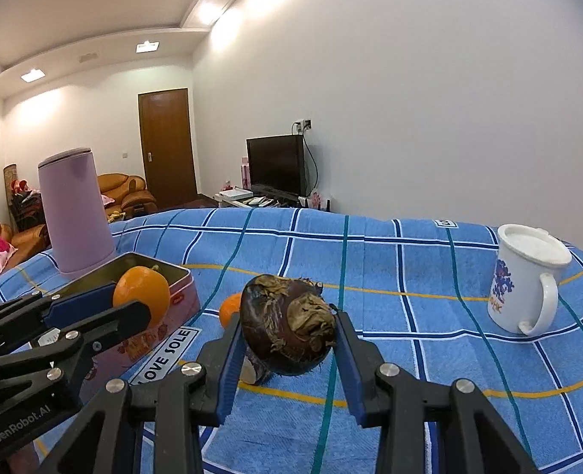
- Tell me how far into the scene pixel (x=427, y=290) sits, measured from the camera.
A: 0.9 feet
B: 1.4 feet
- A
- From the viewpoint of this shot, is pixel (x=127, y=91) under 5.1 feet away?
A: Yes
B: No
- B
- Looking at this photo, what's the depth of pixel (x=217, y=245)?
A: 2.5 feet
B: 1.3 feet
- B
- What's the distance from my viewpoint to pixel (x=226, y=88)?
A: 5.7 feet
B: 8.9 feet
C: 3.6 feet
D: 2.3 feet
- B
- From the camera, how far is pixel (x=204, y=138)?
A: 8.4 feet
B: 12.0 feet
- B
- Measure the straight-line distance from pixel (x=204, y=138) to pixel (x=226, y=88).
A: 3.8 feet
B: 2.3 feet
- A
